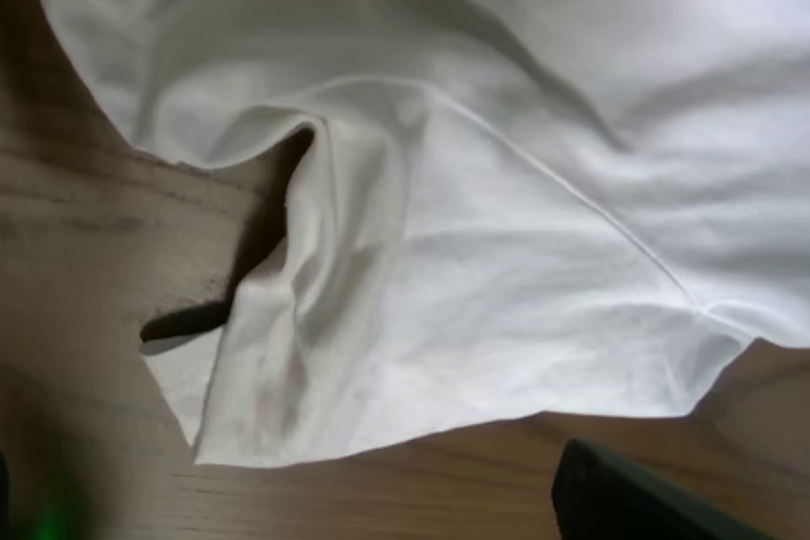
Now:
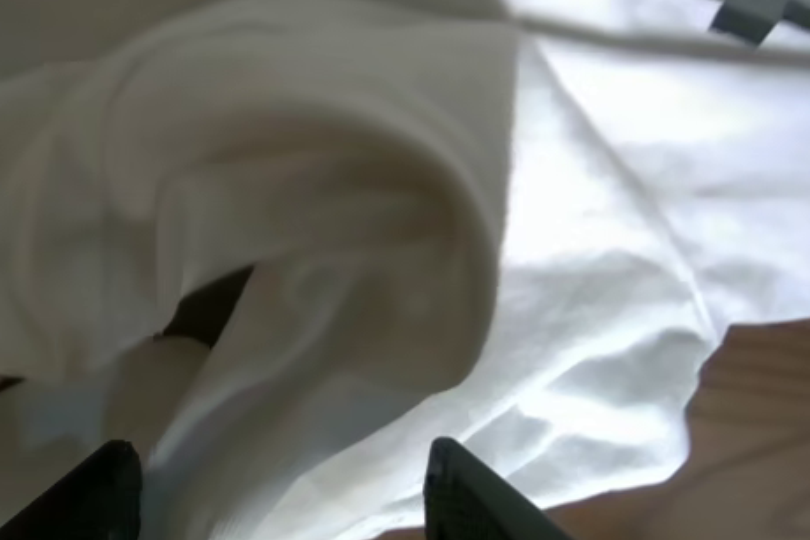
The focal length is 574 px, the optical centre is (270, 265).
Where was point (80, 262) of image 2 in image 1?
[267, 45]
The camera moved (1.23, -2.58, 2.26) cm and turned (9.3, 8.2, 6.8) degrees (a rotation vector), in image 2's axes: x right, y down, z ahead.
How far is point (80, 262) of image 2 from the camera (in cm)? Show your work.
Match in image 1: (267, 45)
Lens distortion: small
Corrected for the turn = (267, 45) rotated by (-9.3, -8.2, -6.8) degrees = (166, 151)
Disparity in y = 151 - 262 = -111 px
Pixels from centre = 151 - 265 = -114 px
Depth = (focal length × move down - pixels from centre × move ahead) / disparity = (574 × (-2.58) - (-114) × 2.26) / (-111) = (-1480.92 - (-257.64)) / (-111) = -1223.28 / (-111) = 11.0 cm
